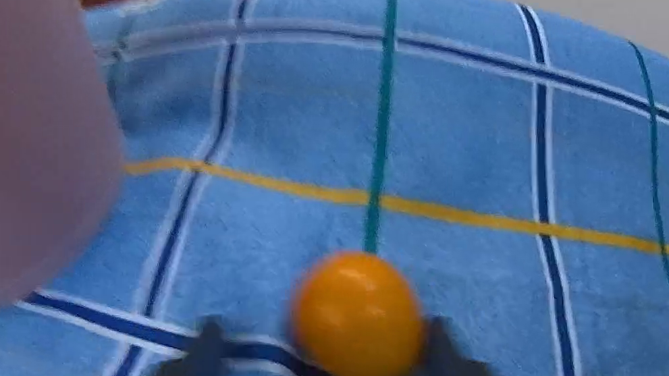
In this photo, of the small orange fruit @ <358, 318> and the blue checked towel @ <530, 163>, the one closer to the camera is the small orange fruit.
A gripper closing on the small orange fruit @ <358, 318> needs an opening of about 41 millimetres.
